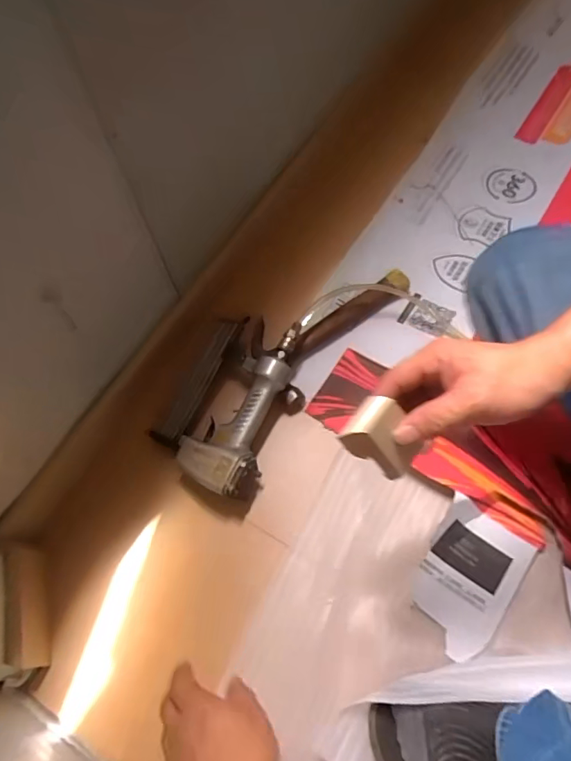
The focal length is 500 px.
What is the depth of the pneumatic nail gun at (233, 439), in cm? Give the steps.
Endpoints: (299, 322), (193, 482)
Actual size: about 27.8 cm
Size in the image = sqrt((299 - 193)^2 + (482 - 322)^2) = 192 px
Distance from the camera = focal length * actual size / size in the image = 500 * 27.8 / 192 = 72.4 cm
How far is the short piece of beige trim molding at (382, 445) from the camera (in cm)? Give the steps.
Endpoints: (353, 414), (415, 455)
Actual size: about 5.8 cm
Size in the image = sqrt((415 - 353)^2 + (455 - 414)^2) = 74 px
Distance from the camera = focal length * actual size / size in the image = 500 * 5.8 / 74 = 39.2 cm
